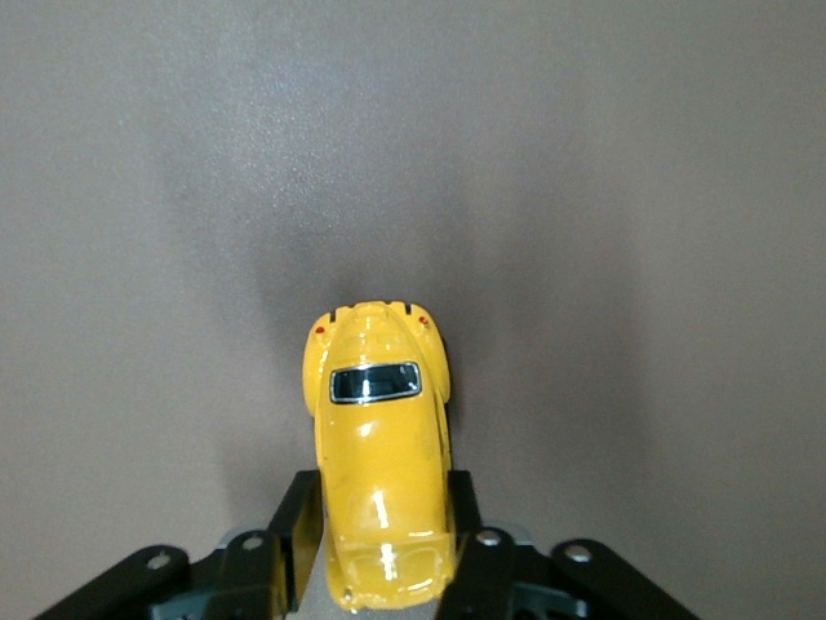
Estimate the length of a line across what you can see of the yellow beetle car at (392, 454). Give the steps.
Physical size ≈ 3.9 cm
Edge pixels: (317, 458), (449, 451)
Size in pixels = sqrt((449 - 317)^2 + (458 - 451)^2) = 132 px
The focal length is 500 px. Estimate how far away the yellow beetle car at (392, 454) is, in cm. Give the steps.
Distance from the camera = focal length * physical size / size in pixels = 500 * 3.9 / 132 = 14.8 cm
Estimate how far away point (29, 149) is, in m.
0.16
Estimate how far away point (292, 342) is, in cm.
17.3
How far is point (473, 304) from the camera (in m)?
0.18
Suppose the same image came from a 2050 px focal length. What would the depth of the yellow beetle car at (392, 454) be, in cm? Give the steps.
Distance from the camera = focal length * physical size / size in pixels = 2050 * 3.9 / 132 = 60.6 cm
